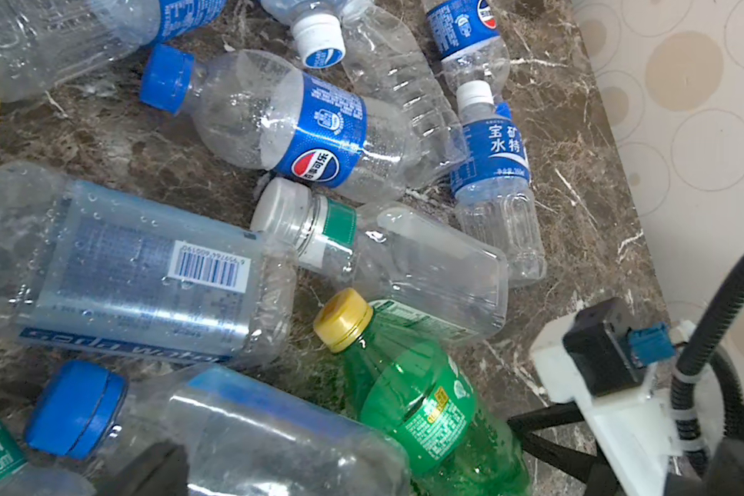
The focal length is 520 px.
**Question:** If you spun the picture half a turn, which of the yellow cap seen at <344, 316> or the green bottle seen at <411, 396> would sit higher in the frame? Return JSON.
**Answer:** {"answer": "the green bottle"}

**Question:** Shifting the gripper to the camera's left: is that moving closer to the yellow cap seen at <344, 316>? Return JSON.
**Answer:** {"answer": "yes"}

